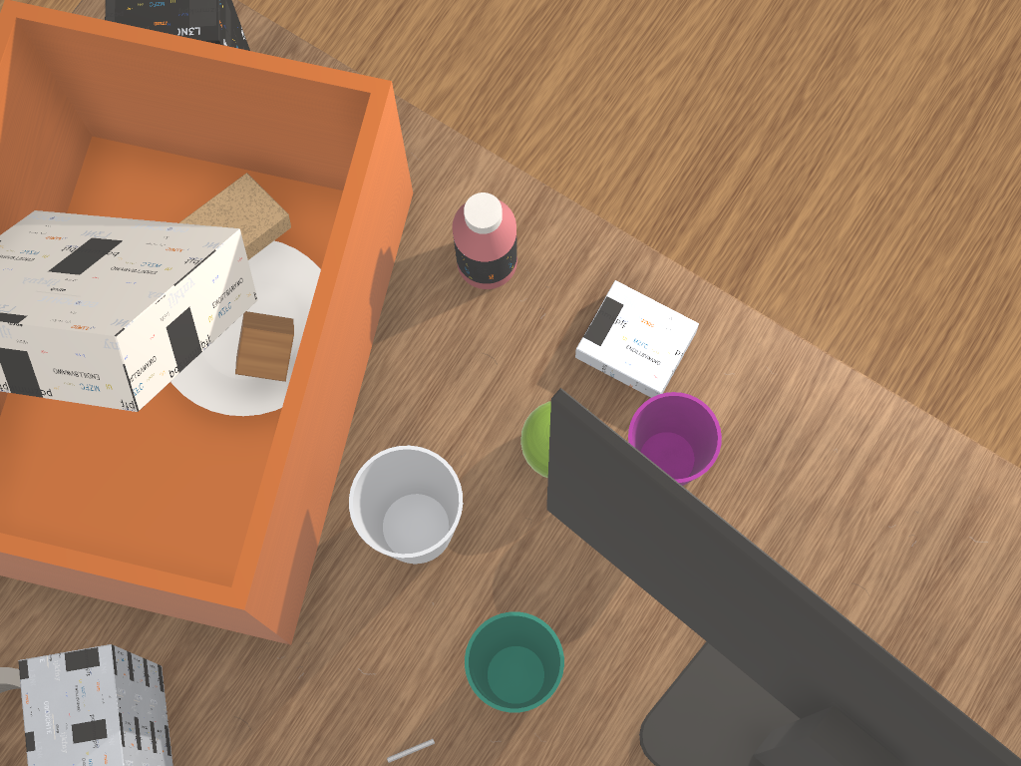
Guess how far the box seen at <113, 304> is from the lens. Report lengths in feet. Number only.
3.7
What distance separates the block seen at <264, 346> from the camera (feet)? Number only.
4.3
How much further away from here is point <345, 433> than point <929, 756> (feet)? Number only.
1.3
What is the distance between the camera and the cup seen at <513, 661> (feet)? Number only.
4.3
